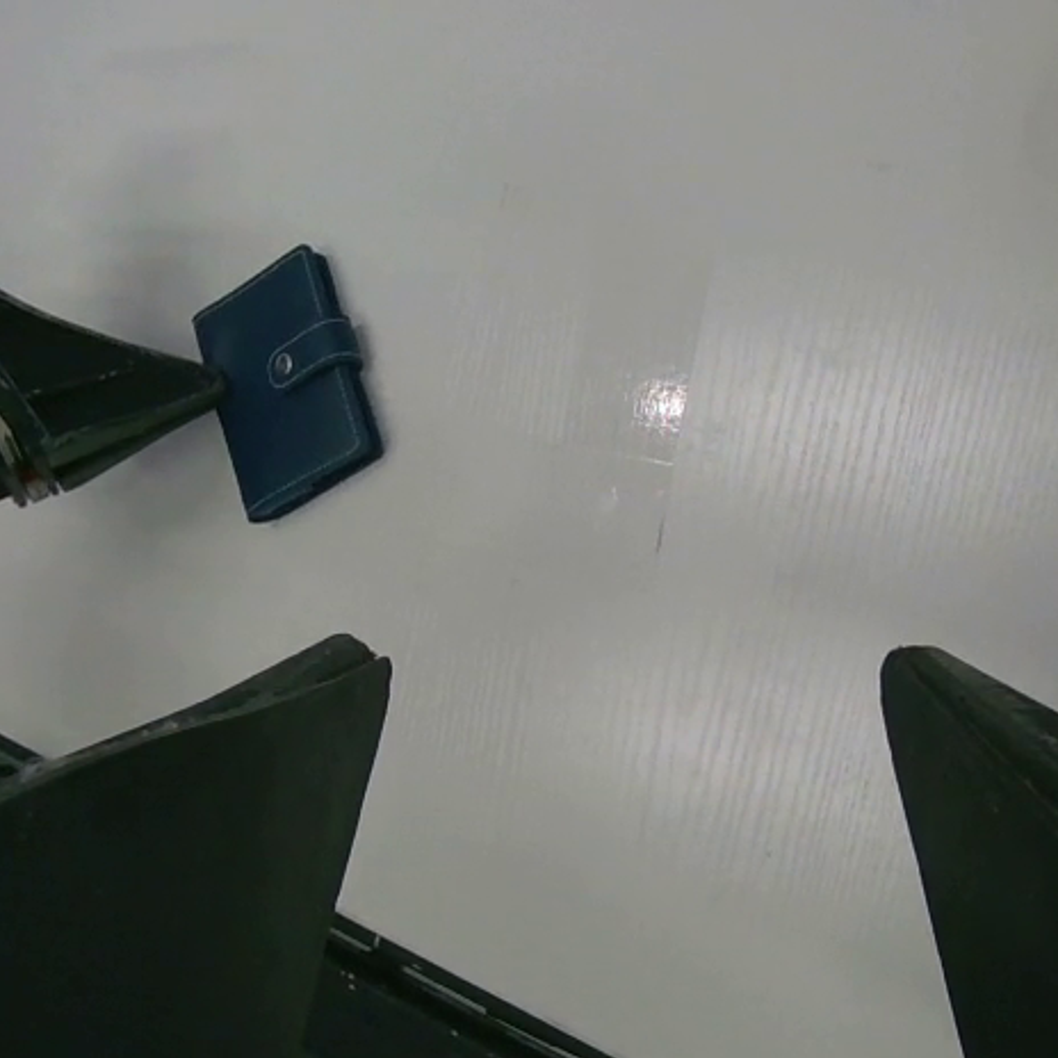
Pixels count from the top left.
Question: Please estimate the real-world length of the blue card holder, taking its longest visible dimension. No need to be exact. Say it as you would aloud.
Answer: Ten centimetres.

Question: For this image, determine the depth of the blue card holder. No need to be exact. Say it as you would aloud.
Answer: Thirty-eight centimetres.

